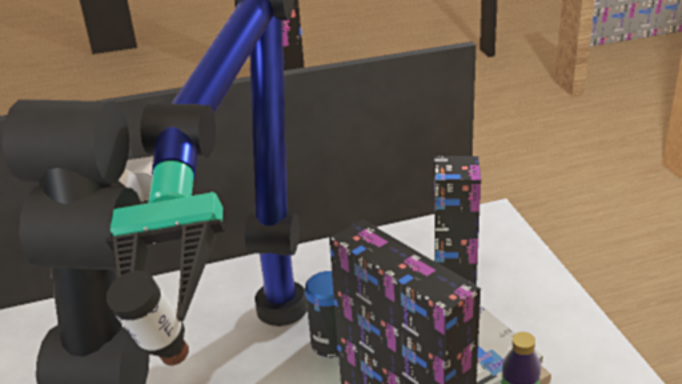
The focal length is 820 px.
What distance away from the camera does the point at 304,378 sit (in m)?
1.217

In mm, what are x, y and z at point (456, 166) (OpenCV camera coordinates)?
(180, -41, 1276)

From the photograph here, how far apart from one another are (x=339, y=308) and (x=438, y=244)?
1.063ft

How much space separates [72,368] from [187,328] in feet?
1.109

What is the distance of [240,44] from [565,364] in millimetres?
655

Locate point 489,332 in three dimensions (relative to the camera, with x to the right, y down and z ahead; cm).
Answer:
(22.8, 21.6, 124.8)

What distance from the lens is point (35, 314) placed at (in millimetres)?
1383

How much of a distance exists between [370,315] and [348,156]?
2.327ft

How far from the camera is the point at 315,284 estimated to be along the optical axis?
120.5 cm

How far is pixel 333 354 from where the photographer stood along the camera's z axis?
4.063ft

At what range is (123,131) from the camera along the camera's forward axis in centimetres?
98.1

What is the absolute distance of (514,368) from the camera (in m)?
1.046

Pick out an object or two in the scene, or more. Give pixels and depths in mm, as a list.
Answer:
- bottle (148, 316): 772 mm
- box (408, 351): 950 mm

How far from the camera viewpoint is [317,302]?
1.188 meters

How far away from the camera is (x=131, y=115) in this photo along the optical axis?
4.880 ft
